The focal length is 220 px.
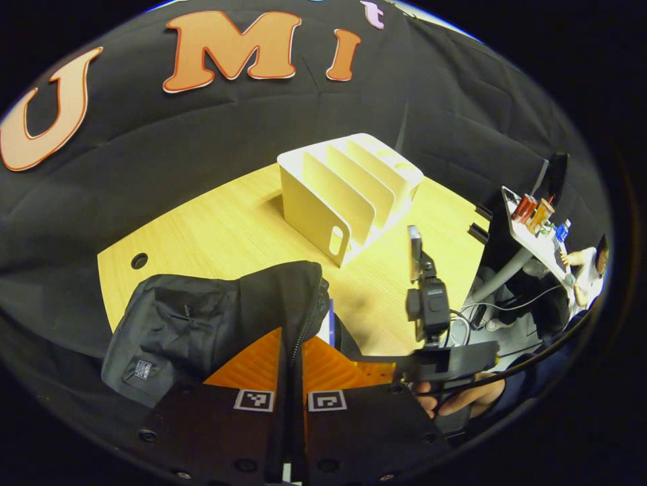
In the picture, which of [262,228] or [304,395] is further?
[262,228]

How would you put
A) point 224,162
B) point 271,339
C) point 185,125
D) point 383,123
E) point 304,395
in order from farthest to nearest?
point 383,123, point 224,162, point 185,125, point 271,339, point 304,395

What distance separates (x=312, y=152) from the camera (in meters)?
0.482

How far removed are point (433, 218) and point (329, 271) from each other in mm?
428

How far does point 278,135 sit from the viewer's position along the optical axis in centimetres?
61.0

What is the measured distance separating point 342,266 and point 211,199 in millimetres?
438

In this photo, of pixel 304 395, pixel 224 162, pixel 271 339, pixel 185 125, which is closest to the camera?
pixel 304 395

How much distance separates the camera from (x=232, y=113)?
1.412 ft

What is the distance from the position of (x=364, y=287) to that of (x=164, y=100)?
0.655 metres

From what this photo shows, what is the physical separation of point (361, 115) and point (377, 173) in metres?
0.482

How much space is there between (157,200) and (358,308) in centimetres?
60.4

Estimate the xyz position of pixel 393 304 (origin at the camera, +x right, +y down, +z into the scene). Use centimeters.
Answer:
(16.1, 15.3, 44.9)

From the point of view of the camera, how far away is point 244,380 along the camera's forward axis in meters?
0.073

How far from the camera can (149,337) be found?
0.227 metres

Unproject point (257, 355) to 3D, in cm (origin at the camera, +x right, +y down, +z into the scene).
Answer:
(-3.3, 6.9, 9.7)

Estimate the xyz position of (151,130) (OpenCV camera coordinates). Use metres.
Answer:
(-0.363, -0.295, 0.302)

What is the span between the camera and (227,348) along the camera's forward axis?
26.0 centimetres

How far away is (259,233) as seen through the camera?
52.0 cm

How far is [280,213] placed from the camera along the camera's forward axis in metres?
0.572

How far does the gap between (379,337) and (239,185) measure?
0.614m

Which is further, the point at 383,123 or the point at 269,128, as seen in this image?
the point at 383,123

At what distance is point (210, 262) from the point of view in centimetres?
44.4
